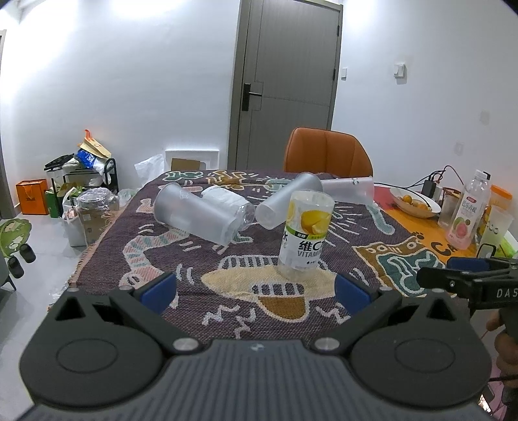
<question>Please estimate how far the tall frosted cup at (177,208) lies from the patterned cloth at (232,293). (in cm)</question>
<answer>About 19.0 centimeters apart.</answer>
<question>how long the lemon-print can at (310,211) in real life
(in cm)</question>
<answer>Best guess, 12.6 centimeters.</answer>
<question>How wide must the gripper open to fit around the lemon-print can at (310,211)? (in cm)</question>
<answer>Around 5.8 centimeters, I'd say.</answer>
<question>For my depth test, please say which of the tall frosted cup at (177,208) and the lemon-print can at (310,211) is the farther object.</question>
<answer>The tall frosted cup, I'd say.</answer>
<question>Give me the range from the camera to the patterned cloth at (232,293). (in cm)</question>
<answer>31.7 centimeters or so.</answer>
